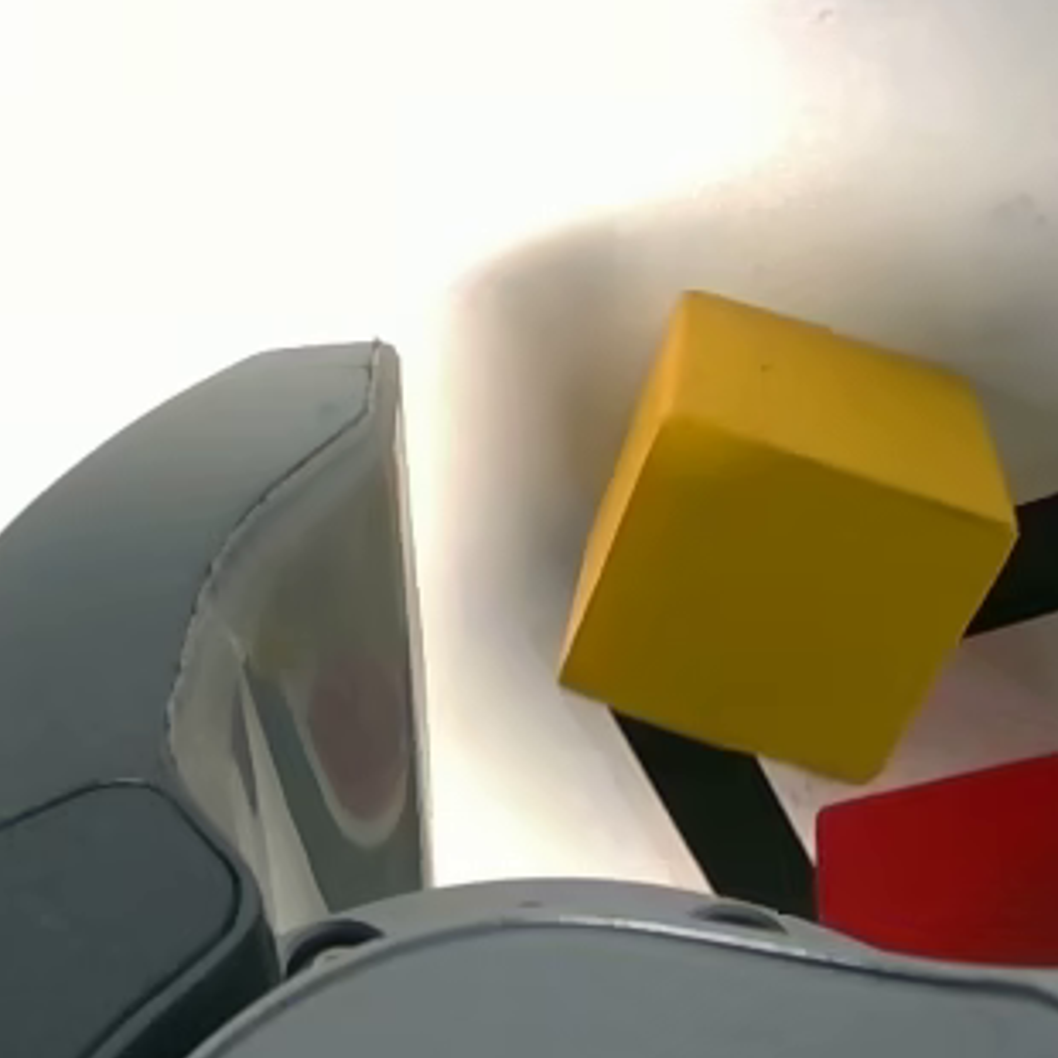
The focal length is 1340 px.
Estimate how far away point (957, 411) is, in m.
0.164
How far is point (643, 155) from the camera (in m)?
0.172
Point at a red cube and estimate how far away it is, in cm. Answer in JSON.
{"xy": [977, 861], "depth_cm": 18.9}
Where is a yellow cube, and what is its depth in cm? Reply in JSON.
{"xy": [790, 527], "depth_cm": 14.8}
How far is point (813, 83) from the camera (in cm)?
16.2
